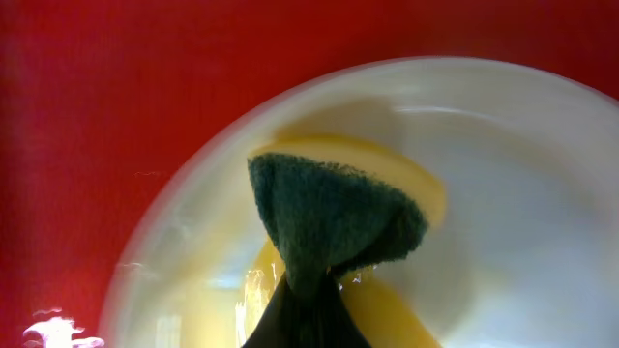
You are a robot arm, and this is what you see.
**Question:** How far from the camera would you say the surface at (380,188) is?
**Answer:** 9.8 cm

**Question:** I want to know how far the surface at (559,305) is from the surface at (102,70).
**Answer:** 17.2 cm

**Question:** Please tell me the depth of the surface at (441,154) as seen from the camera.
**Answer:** 10.5 cm

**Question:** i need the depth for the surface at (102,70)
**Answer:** 9.7 cm

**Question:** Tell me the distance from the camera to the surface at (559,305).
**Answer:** 10.9 cm

